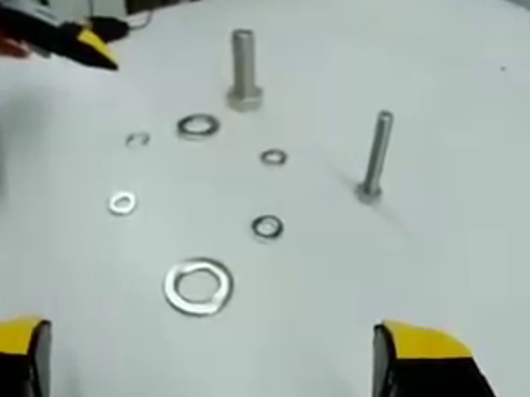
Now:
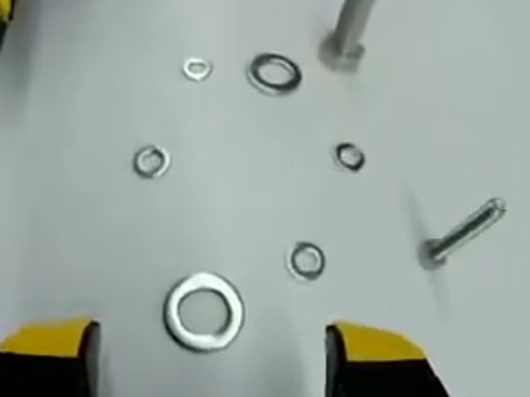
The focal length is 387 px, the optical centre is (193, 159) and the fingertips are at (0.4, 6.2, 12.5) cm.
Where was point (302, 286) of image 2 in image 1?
[268, 245]
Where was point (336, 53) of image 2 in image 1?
[240, 98]
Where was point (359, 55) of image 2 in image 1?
[260, 94]
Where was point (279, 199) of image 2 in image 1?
[229, 198]
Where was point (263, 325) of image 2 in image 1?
[248, 282]
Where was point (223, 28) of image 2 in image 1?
[149, 109]
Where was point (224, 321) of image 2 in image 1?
[216, 287]
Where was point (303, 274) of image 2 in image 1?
[266, 236]
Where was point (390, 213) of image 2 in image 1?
[322, 180]
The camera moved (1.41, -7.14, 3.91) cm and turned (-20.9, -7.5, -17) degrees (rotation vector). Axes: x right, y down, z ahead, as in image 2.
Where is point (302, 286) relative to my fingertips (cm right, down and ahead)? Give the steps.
In image 1: (268, 245)
Lens distortion: noticeable, but triangulation still works here
Corrected for the turn = (268, 245) rotated by (20.9, 7.5, 17) degrees = (311, 130)
Parallax in y = 130 − 286 = -156 px
Pixels from centre = 130 − 159 = -29 px
Depth = (focal length × move down − pixels from centre × move ahead) ÷ parallax = (387 × (-7.14) − (-29) × 3.91) ÷ (-156) = (-2763.18 − (-113.39)) ÷ (-156) = -2649.79 ÷ (-156) = 17.0 cm
Right of the camera ≈ 5.1 cm
Down from the camera ≈ 6.0 cm
Offset = (right, down, depth) − fingertips = (5.1, 6.0, 17.0) − (0.4, 6.2, 12.5) = (4.7, -0.2, 4.5) cm
If I closed now, would that point be between the fingertips? no
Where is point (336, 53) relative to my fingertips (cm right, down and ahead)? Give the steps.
In image 1: (240, 98)
Lens distortion: too large to triangulate
Depth ≈ 23.9 cm
Right of the camera ≈ 9.5 cm
Down from the camera ≈ -7.1 cm
Offset = (right, down, depth) − fingertips = (9.5, -7.1, 23.9) − (0.4, 6.2, 12.5) = (9.1, -13.3, 11.4) cm
If I closed now, would that point be between the fingertips? no
